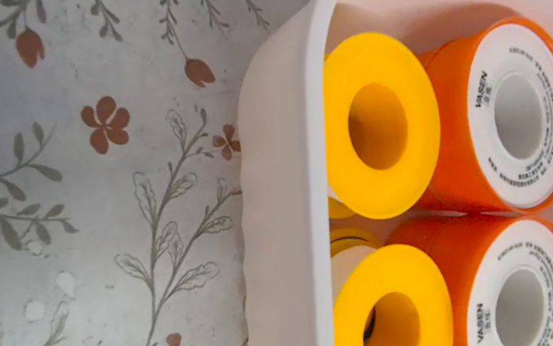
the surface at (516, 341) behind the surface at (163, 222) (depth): 0.03 meters
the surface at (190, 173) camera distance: 0.17 meters
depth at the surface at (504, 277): 0.19 meters
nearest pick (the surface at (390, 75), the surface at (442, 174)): the surface at (390, 75)
